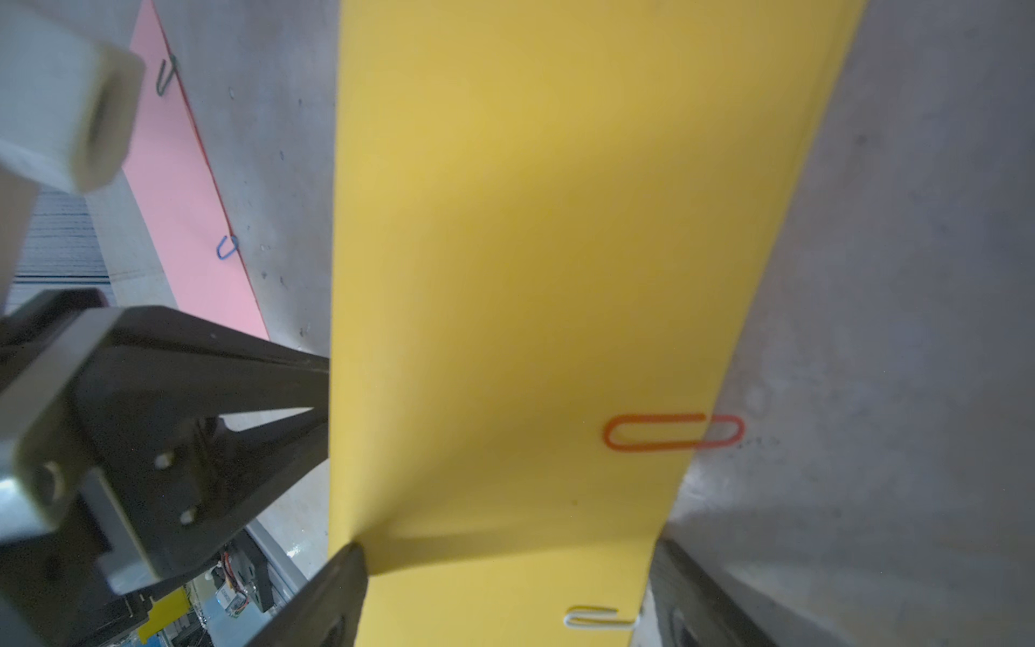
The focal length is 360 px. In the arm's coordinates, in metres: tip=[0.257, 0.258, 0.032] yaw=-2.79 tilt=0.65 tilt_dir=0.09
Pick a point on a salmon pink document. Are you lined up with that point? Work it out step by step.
Salmon pink document: at (184, 195)
Spot straight below the gripper: (513, 551)
Error right in the picture ≈ -0.256 m
Error up in the picture ≈ 0.088 m
Picture right, in the arm's axes = (cos(yaw), sin(yaw)) = (cos(-2.79), sin(-2.79)) = (-0.939, -0.344)
Picture up, in the arm's axes = (-sin(yaw), cos(yaw)) = (0.344, -0.939)
Move = error right × picture right + error up × picture up = -0.256 × (-0.939, -0.344) + 0.088 × (0.344, -0.939) = (0.271, 0.005) m
Goal = tip + move = (0.257, 0.258) + (0.271, 0.005) = (0.528, 0.263) m
Distance to move = √(0.271² + 0.005²) = 0.271 m
Lined up (within 0.02 m)? 0.271 ≥ 0.02, so no
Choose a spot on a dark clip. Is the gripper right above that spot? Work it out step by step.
Dark clip: at (166, 76)
Spot straight below the gripper: (513, 551)
Error right in the picture ≈ -0.234 m
Error up in the picture ≈ 0.142 m
Picture right, in the arm's axes = (cos(yaw), sin(yaw)) = (cos(-2.79), sin(-2.79)) = (-0.939, -0.344)
Picture up, in the arm's axes = (-sin(yaw), cos(yaw)) = (0.344, -0.939)
Move = error right × picture right + error up × picture up = -0.234 × (-0.939, -0.344) + 0.142 × (0.344, -0.939) = (0.269, -0.053) m
Goal = tip + move = (0.257, 0.258) + (0.269, -0.053) = (0.526, 0.205) m
Distance to move = √(0.269² + (-0.053)²) = 0.274 m
Lined up (within 0.02 m)? 0.274 ≥ 0.02, so no
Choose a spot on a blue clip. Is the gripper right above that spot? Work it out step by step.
Blue clip: at (227, 247)
Spot straight below the gripper: (513, 551)
Error right in the picture ≈ -0.210 m
Error up in the picture ≈ 0.061 m
Picture right, in the arm's axes = (cos(yaw), sin(yaw)) = (cos(-2.79), sin(-2.79)) = (-0.939, -0.344)
Picture up, in the arm's axes = (-sin(yaw), cos(yaw)) = (0.344, -0.939)
Move = error right × picture right + error up × picture up = -0.210 × (-0.939, -0.344) + 0.061 × (0.344, -0.939) = (0.218, 0.015) m
Goal = tip + move = (0.257, 0.258) + (0.218, 0.015) = (0.475, 0.273) m
Distance to move = √(0.218² + 0.015²) = 0.219 m
Lined up (within 0.02 m)? 0.219 ≥ 0.02, so no
